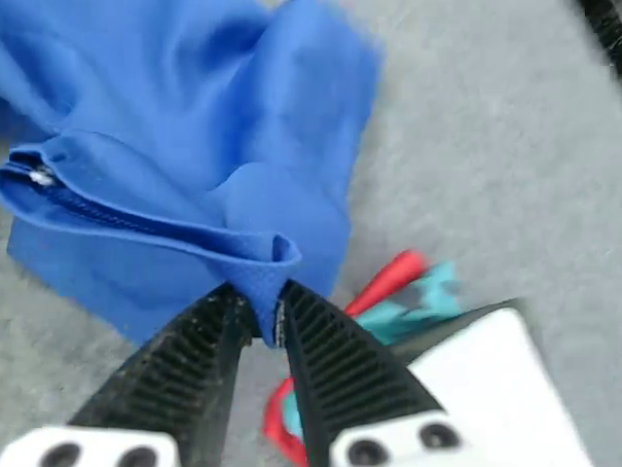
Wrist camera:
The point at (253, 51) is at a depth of 10.2 inches.
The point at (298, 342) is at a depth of 4.2 inches.
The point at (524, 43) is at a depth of 13.7 inches.
